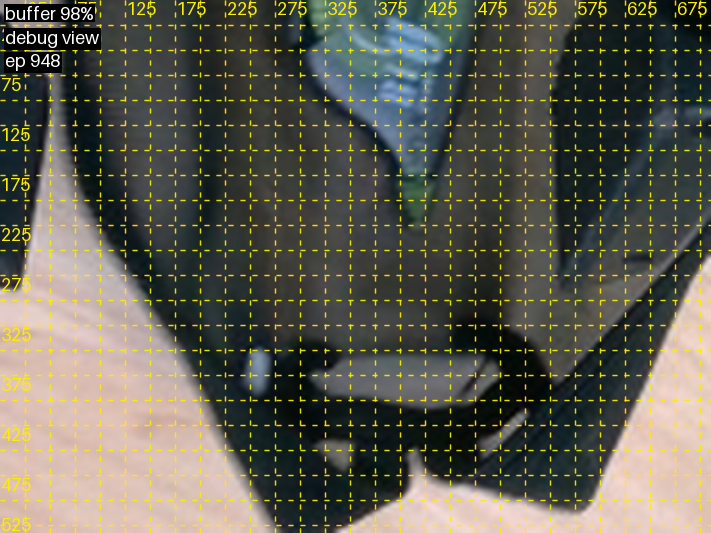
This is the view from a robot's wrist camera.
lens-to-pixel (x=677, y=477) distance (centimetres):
26.8
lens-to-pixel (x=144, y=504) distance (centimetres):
25.9
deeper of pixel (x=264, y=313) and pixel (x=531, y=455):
pixel (x=264, y=313)
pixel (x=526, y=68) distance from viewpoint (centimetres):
20.9
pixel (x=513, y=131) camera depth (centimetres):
21.6
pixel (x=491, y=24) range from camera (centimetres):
20.4
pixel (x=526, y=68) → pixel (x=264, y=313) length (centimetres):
8.4
